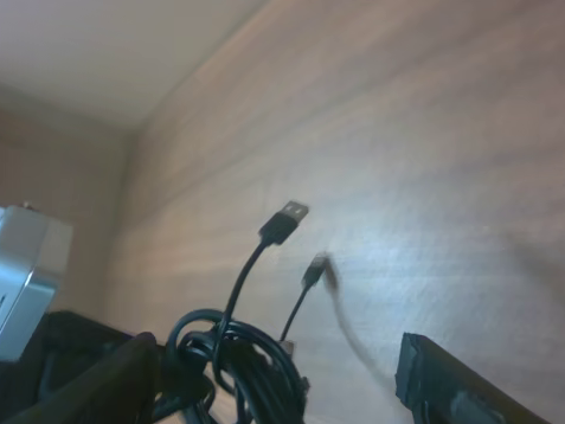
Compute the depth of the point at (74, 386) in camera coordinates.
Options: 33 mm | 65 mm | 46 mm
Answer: 65 mm
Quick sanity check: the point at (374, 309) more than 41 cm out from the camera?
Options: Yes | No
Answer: No
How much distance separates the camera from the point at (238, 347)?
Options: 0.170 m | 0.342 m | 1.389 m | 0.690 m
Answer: 0.170 m
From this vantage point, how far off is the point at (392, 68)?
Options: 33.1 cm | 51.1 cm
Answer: 33.1 cm
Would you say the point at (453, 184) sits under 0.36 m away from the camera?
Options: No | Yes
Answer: Yes
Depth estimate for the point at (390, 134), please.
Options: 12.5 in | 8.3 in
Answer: 12.5 in
